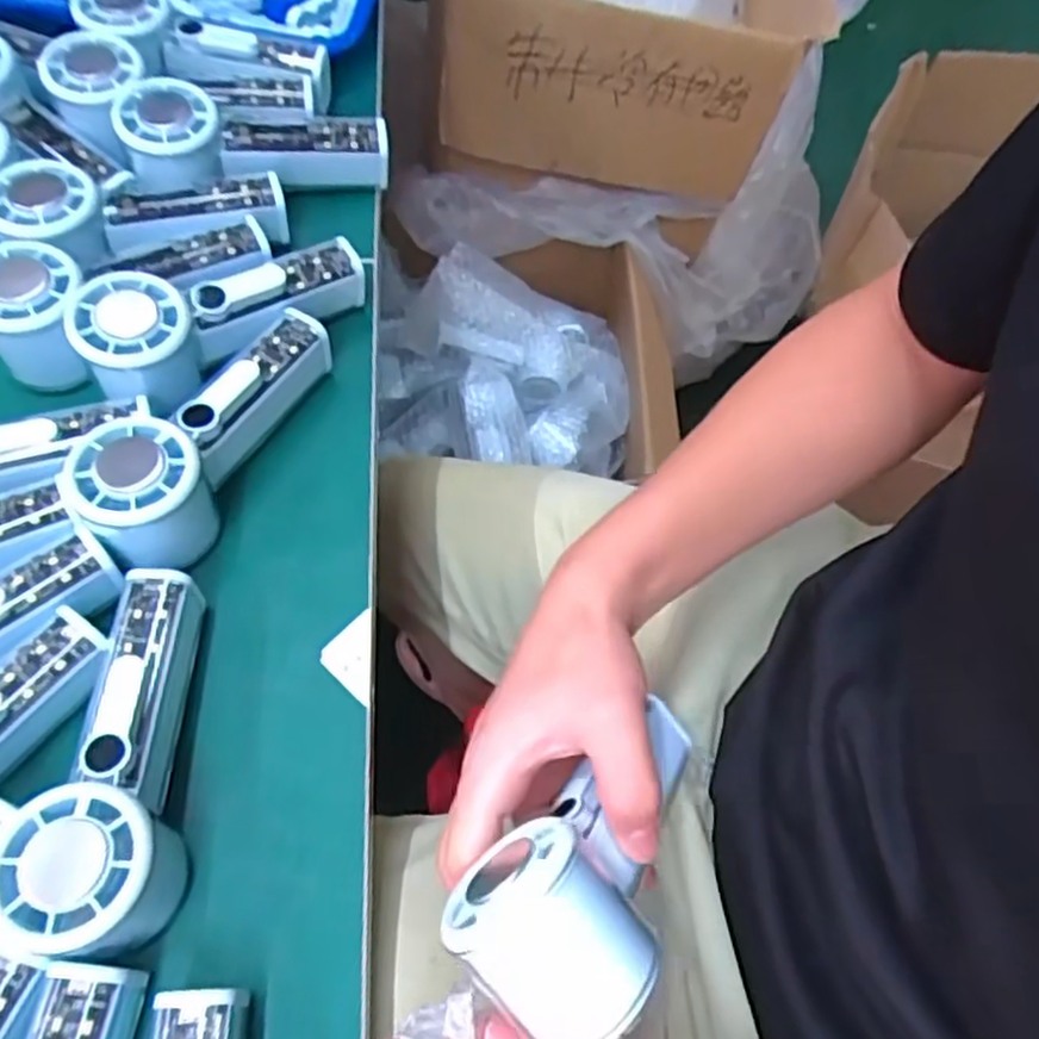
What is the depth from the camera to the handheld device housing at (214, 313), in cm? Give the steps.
Edges: (69, 344), (365, 298)
Real size across the view ≈ 16.1 cm
Apparent size = √((365 - 69)² + (344 - 298)²) = 300 px
Focal length ≈ 810 px
Depth = focal length × real size / apparent size = 810 × 16.1 / 300 = 43.5 cm
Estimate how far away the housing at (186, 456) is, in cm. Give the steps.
Edges: (65, 506), (330, 343)
Real size across the view ≈ 15.6 cm
Apparent size = √((330 - 65)² + (506 - 343)²) = 311 px
Depth = focal length × real size / apparent size = 810 × 15.6 / 311 = 40.6 cm
